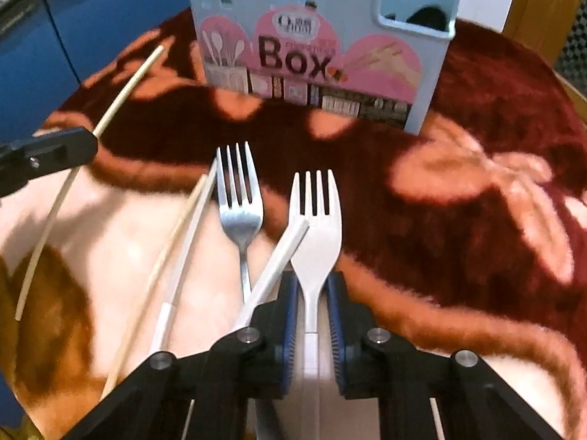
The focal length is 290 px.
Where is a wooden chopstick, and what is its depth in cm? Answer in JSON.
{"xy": [148, 63], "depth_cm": 13.8}
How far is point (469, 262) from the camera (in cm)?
13.2
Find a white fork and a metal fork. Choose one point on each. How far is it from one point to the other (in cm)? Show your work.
White fork: at (315, 257), depth ≈ 13.0 cm
Metal fork: at (242, 217), depth ≈ 14.7 cm
Offset in the image plane ≈ 4.1 cm
Depth offset = 14.7 - 13.0 = 1.7 cm
Distance = √(offset in the image plane² + depth offset²) = √(4.1² + 1.7²) = 4.4 cm
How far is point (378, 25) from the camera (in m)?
0.138
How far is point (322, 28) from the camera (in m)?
0.149
